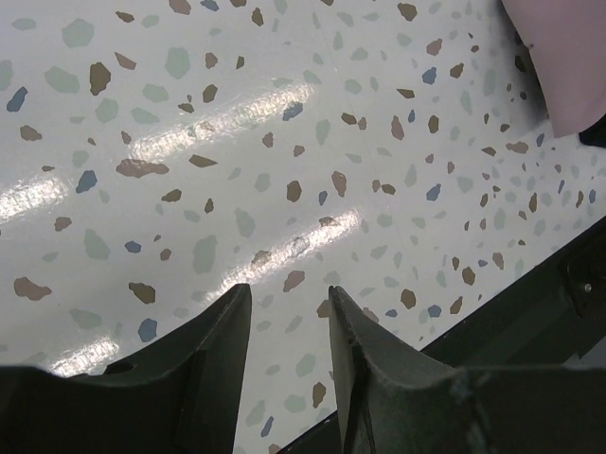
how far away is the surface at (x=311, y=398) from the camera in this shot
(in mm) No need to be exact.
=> 294
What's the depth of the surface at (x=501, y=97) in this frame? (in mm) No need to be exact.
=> 355
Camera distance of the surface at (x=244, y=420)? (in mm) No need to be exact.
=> 274
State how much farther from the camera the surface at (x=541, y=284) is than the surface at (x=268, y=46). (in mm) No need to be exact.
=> 115
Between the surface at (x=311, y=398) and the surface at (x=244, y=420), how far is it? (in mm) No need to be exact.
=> 55
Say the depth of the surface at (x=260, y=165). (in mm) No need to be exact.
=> 270
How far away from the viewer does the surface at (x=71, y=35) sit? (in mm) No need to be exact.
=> 223
